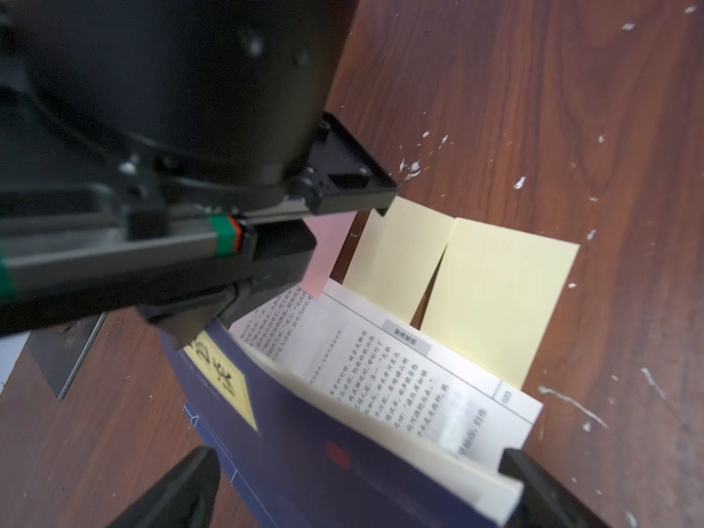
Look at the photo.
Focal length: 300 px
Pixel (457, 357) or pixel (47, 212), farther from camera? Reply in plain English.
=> Of pixel (457, 357) and pixel (47, 212), the one farther from the camera is pixel (457, 357).
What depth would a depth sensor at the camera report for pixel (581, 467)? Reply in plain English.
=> The distance between the lens and pixel (581, 467) is 11.3 centimeters.
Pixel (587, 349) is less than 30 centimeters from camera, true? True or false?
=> true
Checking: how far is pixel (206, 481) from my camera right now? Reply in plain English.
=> The camera is separated from pixel (206, 481) by 8.4 centimeters.
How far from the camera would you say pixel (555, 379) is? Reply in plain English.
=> Pixel (555, 379) lies at roughly 12.6 centimeters from the camera.
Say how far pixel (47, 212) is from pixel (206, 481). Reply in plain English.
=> The direct distance between pixel (47, 212) and pixel (206, 481) works out to 7.6 centimeters.
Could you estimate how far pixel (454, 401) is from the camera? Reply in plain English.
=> Pixel (454, 401) sits 14.1 centimeters from the camera.
